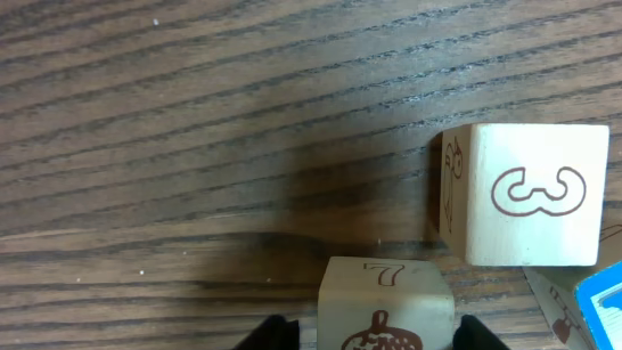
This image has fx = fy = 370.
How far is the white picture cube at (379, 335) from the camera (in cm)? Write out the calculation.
Physical size ≈ 3.1 cm
Edges: (318, 333), (451, 338)
Size in pixels = sqrt((451 - 318)^2 + (338 - 333)^2) = 133 px
Distance = focal length * physical size / size in pixels = 370 * 3.1 / 133 = 8.6 cm
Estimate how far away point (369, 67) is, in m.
0.10
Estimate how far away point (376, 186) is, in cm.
10.7
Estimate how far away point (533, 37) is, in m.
0.10
